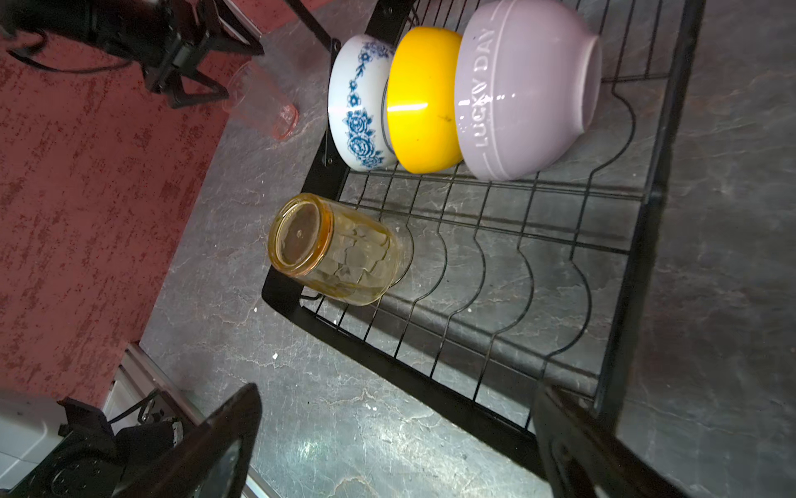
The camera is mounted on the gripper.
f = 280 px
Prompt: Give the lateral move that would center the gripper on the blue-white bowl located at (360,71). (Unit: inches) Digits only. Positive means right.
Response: -0.9

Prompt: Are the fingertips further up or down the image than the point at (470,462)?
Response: Up.

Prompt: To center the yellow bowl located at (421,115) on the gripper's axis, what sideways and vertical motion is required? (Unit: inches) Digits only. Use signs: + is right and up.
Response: [+0.9, +2.9]

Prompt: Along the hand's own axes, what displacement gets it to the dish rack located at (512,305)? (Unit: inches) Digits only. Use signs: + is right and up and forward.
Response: [+3.9, -2.3, +4.7]

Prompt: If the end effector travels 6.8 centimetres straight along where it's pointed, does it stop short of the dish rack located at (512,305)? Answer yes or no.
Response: Yes.

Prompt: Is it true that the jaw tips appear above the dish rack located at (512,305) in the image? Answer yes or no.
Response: No.

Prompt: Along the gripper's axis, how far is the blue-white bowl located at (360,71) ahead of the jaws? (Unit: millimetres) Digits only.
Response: 205

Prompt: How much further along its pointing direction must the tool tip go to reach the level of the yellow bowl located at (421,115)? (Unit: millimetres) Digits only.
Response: 162

